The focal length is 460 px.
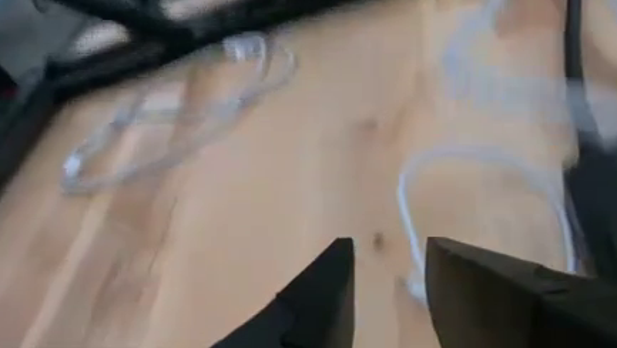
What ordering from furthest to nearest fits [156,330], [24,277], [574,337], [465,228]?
[24,277] → [156,330] → [465,228] → [574,337]

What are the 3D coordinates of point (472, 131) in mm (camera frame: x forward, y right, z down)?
(256, 94, -24)

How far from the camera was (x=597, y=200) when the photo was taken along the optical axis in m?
0.167

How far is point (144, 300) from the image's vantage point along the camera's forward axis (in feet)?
0.871

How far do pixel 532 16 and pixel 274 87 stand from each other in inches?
7.83

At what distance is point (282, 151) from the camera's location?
311 millimetres

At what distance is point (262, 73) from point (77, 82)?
0.233 m

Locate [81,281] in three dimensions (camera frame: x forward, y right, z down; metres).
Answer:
(0.298, -0.141, 0.067)

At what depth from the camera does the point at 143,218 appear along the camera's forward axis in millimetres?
319

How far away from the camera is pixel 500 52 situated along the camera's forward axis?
0.297 metres

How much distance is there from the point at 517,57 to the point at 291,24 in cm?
22.9

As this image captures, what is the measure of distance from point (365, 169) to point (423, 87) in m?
0.077

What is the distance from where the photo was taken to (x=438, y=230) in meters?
0.220

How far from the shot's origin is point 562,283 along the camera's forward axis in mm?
63

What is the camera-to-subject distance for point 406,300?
201 mm

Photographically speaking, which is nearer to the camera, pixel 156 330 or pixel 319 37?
pixel 156 330

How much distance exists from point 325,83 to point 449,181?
0.147 m

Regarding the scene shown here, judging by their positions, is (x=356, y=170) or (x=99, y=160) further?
(x=99, y=160)

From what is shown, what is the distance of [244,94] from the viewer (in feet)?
1.257

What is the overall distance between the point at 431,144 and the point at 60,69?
0.448 metres

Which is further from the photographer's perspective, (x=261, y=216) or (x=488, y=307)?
(x=261, y=216)

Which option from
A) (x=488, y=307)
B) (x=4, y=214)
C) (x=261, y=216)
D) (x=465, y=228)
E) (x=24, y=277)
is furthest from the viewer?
(x=4, y=214)

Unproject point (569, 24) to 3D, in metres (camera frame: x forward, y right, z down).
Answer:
(0.282, 0.167, -0.096)
